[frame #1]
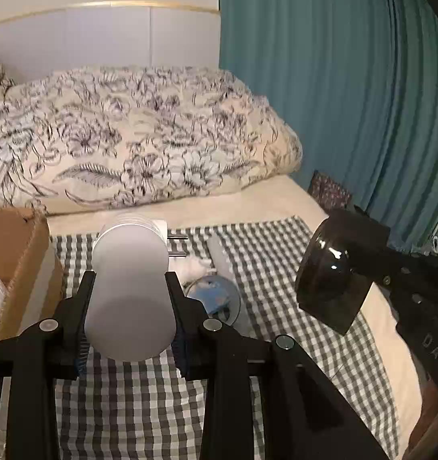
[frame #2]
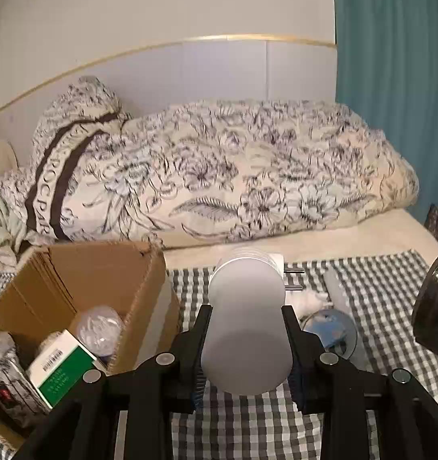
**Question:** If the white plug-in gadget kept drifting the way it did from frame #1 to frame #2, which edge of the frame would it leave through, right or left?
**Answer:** Right

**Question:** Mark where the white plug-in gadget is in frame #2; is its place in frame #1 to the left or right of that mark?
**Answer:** Left

